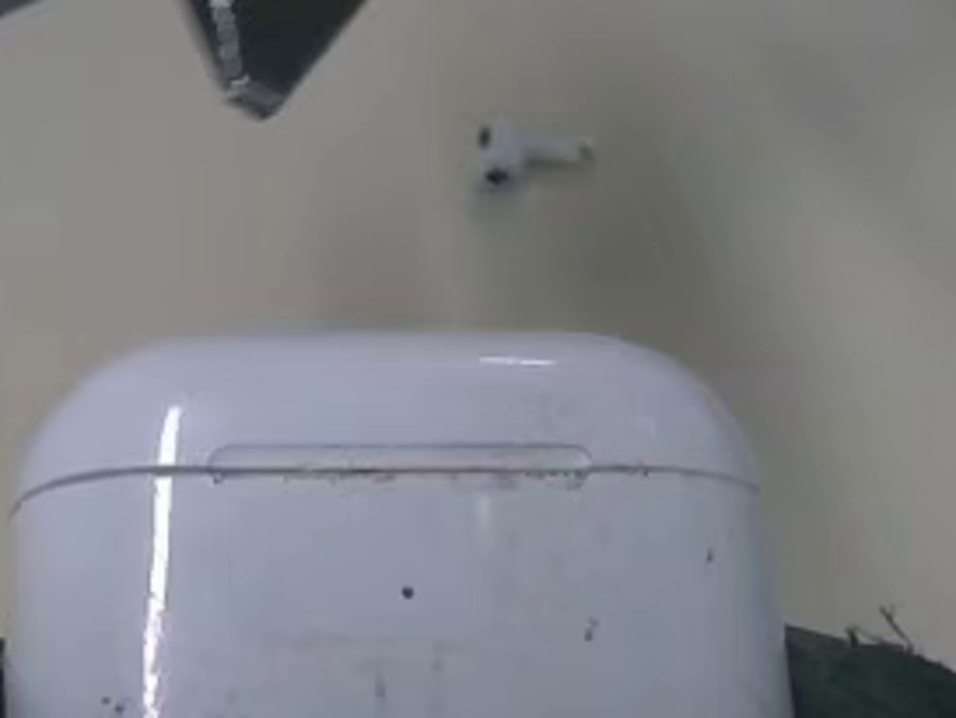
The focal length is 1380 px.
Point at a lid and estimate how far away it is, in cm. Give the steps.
Position in the image: (383, 401)
Endpoints: (52, 419), (721, 403)
Size in the image = √((721 − 52)² + (419 − 403)²) = 669 px
Actual size ≈ 4.6 cm
Depth = focal length × actual size ÷ size in the image = 1380 × 4.6 ÷ 669 = 9.5 cm
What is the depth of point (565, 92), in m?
0.360
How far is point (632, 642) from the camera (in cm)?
8.3
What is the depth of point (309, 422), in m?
0.090
